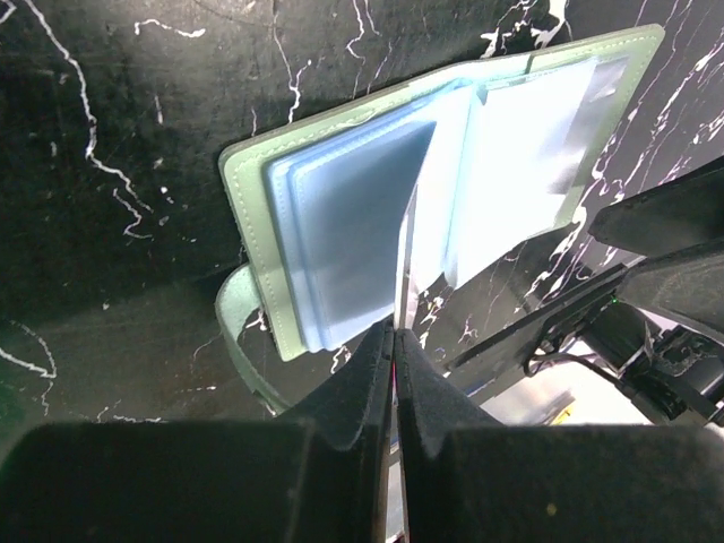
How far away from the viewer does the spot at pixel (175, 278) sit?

142 mm.

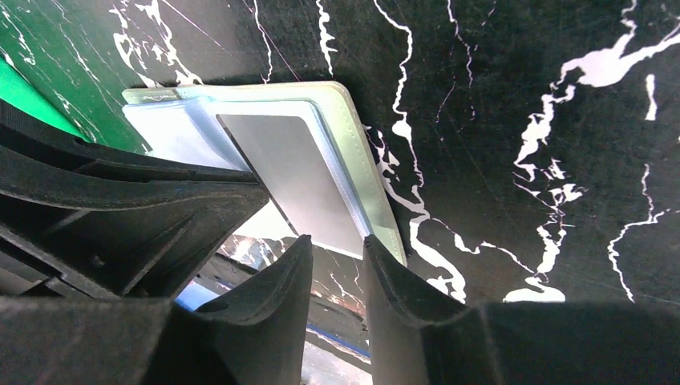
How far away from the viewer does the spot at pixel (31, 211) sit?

114 mm.

